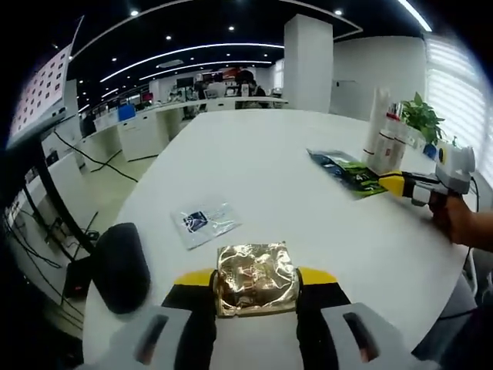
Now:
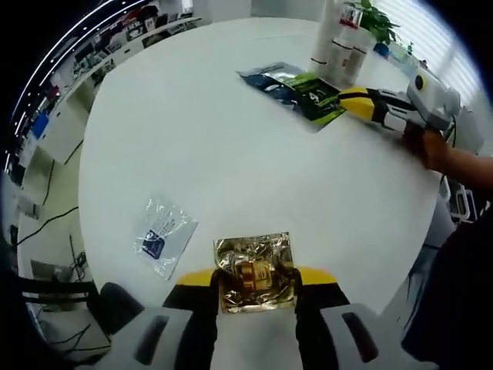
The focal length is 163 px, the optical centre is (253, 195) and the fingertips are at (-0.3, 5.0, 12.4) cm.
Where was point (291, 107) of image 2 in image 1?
[339, 180]
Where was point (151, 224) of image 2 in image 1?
[203, 209]
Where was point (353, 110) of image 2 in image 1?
[389, 188]
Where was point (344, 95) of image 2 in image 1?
[383, 176]
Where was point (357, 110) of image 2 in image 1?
[392, 187]
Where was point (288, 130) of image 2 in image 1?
[333, 193]
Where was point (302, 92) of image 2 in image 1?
[351, 173]
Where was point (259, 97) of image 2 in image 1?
[317, 170]
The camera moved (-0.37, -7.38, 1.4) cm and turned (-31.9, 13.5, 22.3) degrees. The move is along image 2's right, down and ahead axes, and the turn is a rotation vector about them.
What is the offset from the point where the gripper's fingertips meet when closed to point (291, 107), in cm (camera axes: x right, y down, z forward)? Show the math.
Match in image 1: (339, 180)
Lens distortion: too large to triangulate
Depth by eye ~ 18.0 cm
Right of the camera ~ 4.8 cm
Down from the camera ~ -11.0 cm
Offset = (right, down, depth) - fingertips = (4.8, -11.0, 18.0) - (-0.3, 5.0, 12.4) = (5.1, -16.0, 5.6) cm
Between the fingers? no
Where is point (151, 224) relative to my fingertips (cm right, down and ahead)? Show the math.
Match in image 1: (203, 209)
Lens distortion: noticeable, but triangulation still works here
With the camera's turn undone = (203, 209) rotated by (31.9, -13.5, -22.3) degrees = (142, 142)
Shift in y = 142 - 224 = -82 px
Pixels from centre = 142 - 195 = -53 px
Depth = (focal length * move down - pixels from centre * move ahead) / shift = (163 * (-7.38) - (-53) * 1.4) / (-82) = (-1202.94 - (-74.2)) / (-82) = -1128.74 / (-82) = 13.8 cm
Right of the camera ~ -10.2 cm
Down from the camera ~ 3.0 cm
Offset = (right, down, depth) - fingertips = (-10.2, 3.0, 13.8) - (-0.3, 5.0, 12.4) = (-9.9, -2.0, 1.4) cm
Between the fingers? no
